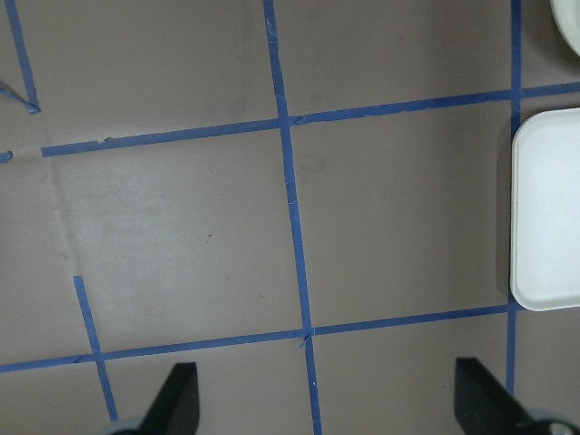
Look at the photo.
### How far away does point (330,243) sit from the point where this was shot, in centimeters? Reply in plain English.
About 46.5 centimeters from the camera.

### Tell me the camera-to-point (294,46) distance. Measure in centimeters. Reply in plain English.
That's 41.5 centimeters.

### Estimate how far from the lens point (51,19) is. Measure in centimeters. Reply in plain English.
It's about 40.5 centimeters away.

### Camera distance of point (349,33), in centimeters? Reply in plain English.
41.3 centimeters.

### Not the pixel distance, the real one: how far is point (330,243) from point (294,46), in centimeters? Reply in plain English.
I'd say 20.6 centimeters.

